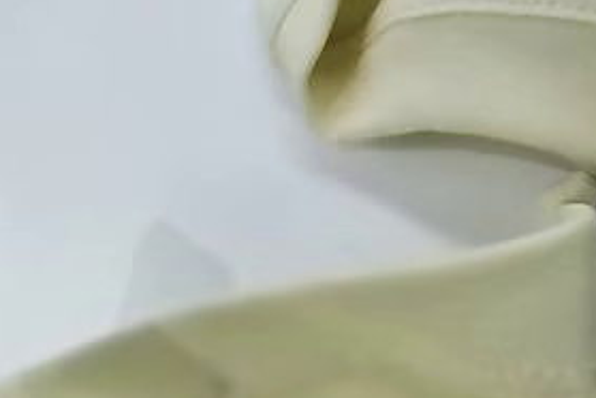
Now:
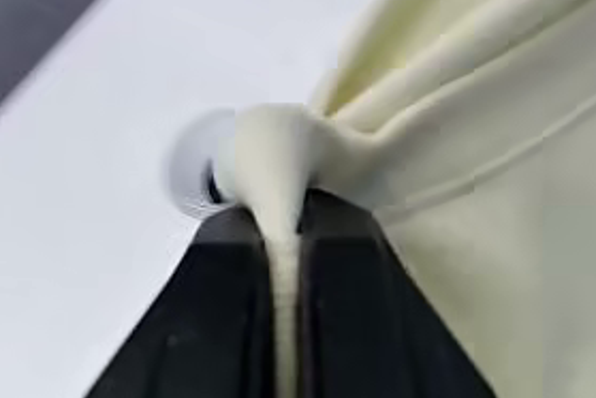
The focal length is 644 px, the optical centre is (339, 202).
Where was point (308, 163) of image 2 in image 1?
moved
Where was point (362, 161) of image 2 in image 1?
moved
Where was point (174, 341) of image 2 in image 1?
on the gripper
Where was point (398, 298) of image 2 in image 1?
on the gripper
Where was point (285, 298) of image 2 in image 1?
moved
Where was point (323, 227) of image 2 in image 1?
on the gripper
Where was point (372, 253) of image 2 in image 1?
on the gripper
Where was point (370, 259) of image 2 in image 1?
on the gripper
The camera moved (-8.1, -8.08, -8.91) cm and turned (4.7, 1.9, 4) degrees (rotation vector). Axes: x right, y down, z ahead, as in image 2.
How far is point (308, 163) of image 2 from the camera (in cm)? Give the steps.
In image 1: it moved, so can't triangulate
Depth ≈ 8.9 cm
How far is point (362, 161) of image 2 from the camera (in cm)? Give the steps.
In image 1: it moved, so can't triangulate
Depth ≈ 9.1 cm
